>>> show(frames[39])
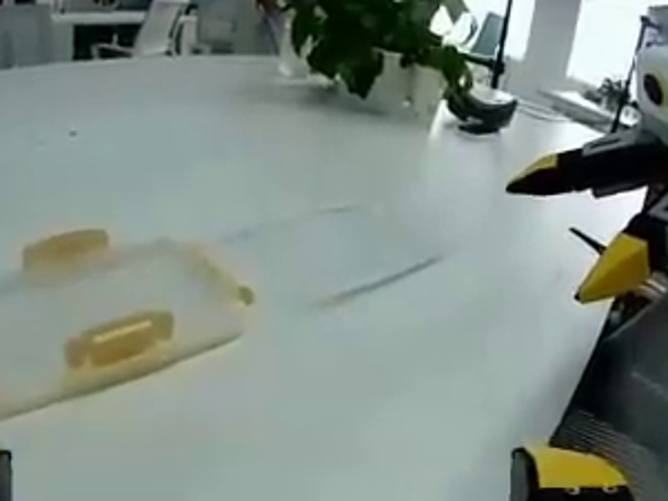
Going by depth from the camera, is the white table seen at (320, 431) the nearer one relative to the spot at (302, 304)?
yes
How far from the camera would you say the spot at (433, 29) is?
roughly 80.8 cm
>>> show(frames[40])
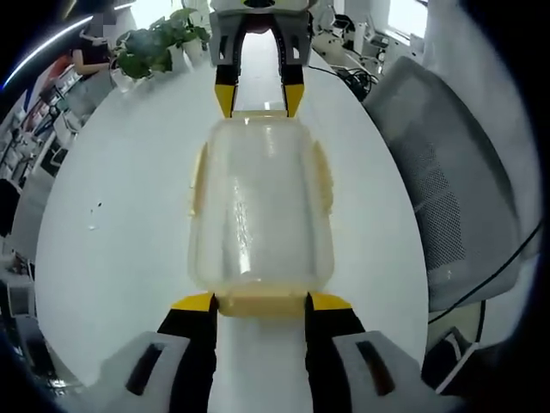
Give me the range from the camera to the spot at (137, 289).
roughly 20.8 cm
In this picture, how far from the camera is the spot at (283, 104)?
roughly 33.2 cm
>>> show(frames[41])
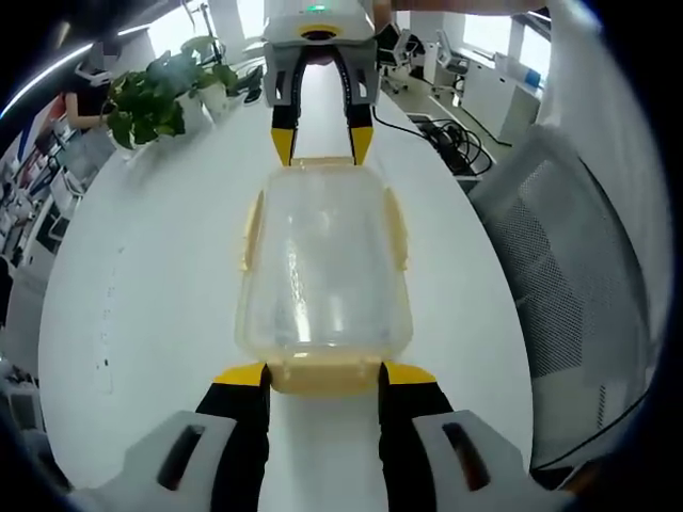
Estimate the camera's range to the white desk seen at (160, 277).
roughly 26.4 cm
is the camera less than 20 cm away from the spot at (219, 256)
no
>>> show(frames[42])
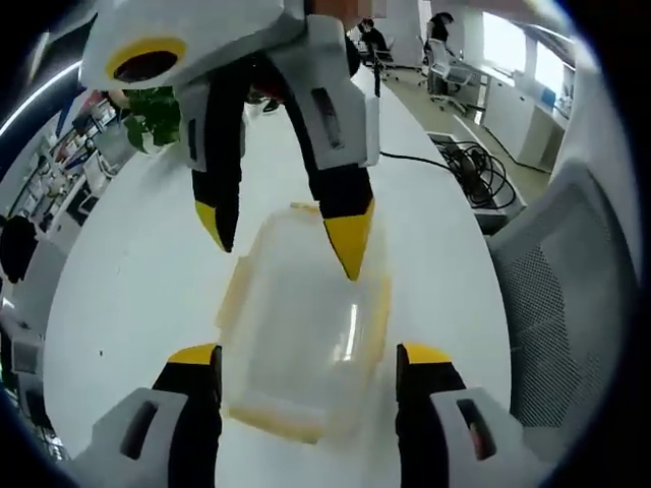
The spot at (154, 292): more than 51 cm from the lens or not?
no
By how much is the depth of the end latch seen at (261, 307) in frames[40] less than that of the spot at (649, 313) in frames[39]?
21.9 cm
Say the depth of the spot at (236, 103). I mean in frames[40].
roughly 34.9 cm
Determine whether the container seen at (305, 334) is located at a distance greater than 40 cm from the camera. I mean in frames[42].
no
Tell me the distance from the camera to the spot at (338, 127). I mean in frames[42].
roughly 6.8 cm
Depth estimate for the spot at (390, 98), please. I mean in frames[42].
roughly 51.4 cm
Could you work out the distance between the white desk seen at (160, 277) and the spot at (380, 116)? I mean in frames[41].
roughly 52.1 cm
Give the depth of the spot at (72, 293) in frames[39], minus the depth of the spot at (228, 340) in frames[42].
6.6 cm
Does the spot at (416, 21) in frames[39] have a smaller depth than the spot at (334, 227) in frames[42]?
no
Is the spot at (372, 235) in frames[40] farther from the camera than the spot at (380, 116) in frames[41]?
no
